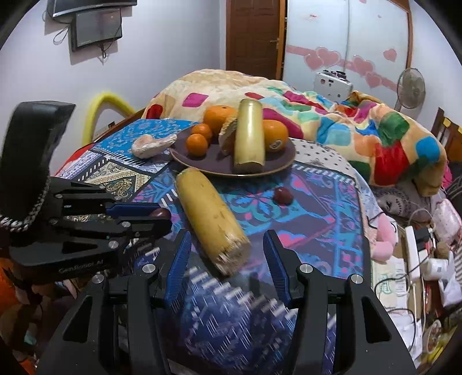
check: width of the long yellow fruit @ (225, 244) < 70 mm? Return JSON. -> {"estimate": true}
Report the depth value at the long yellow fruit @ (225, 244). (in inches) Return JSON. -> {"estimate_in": 4.9}
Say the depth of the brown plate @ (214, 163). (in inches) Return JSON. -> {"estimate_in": 9.7}
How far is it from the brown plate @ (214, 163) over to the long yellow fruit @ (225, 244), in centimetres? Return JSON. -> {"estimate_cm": 14.4}
